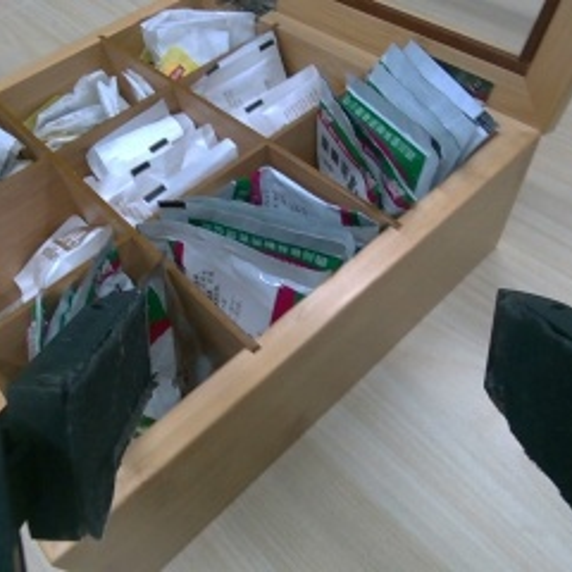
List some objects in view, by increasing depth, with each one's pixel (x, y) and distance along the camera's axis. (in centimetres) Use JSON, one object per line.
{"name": "green tea bag packet", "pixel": [163, 337], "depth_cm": 18.7}
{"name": "green tea bag packet", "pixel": [287, 237], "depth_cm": 18.7}
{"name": "green tea bag packet", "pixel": [253, 289], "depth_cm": 19.1}
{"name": "green tea bag packet", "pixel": [406, 158], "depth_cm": 20.3}
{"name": "green tea bag packet", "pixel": [270, 189], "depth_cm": 21.6}
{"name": "green tea bag packet", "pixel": [342, 156], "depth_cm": 21.7}
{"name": "green tea bag packet", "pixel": [425, 65], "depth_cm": 21.9}
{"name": "white tea bag packet", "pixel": [75, 241], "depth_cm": 22.1}
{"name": "green tea bag packet", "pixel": [380, 77], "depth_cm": 22.4}
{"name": "white tea bag packet", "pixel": [117, 158], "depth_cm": 24.3}
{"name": "white tea bag packet", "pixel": [280, 106], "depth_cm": 25.9}
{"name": "green tea bag packet", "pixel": [253, 70], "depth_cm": 27.3}
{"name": "white tea bag packet", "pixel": [177, 41], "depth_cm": 28.5}

